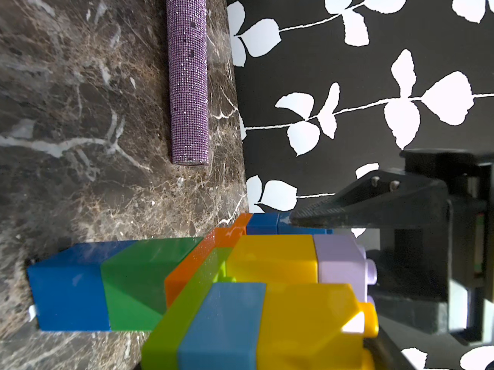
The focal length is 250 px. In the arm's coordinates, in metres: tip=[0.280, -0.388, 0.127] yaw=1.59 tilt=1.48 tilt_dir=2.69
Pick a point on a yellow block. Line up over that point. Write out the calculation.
Yellow block: pixel (271, 259)
Spot straight below the gripper: (12, 341)
Gap right in the picture ~ -0.007 m, after correcting for the viewing angle (in raw pixels, the point is right of the landing spot)
Gap up in the picture ~ 0.024 m
Picture right, in the arm's axes = (cos(yaw), sin(yaw)) = (cos(1.59), sin(1.59)) = (-0.019, 1.000)
Picture up, in the arm's axes = (-sin(yaw), cos(yaw)) = (-1.000, -0.019)
Move = gap right * picture right + gap up * picture up = -0.007 * (-0.019, 1.000) + 0.024 * (-1.000, -0.019) = (-0.024, -0.007) m
Target = tip + move = (0.280, -0.388) + (-0.024, -0.007) = (0.256, -0.395) m
Length of the move = sqrt((-0.024)**2 + (-0.007)**2) = 0.025 m
Already lined up (within 0.02 m)? 0.025 >= 0.02, so no
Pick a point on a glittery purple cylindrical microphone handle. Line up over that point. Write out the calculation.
Glittery purple cylindrical microphone handle: pixel (185, 0)
Spot straight below the gripper: (12, 341)
Gap right in the picture ~ -0.019 m, after correcting for the viewing angle (in raw pixels, the point is right of the landing spot)
Gap up in the picture ~ 0.279 m
Picture right, in the arm's axes = (cos(yaw), sin(yaw)) = (cos(1.59), sin(1.59)) = (-0.019, 1.000)
Picture up, in the arm's axes = (-sin(yaw), cos(yaw)) = (-1.000, -0.019)
Move = gap right * picture right + gap up * picture up = -0.019 * (-0.019, 1.000) + 0.279 * (-1.000, -0.019) = (-0.279, -0.024) m
Target = tip + move = (0.280, -0.388) + (-0.279, -0.024) = (0.001, -0.412) m
Length of the move = sqrt((-0.279)**2 + (-0.024)**2) = 0.280 m
Already lined up (within 0.02 m)? 0.280 >= 0.02, so no
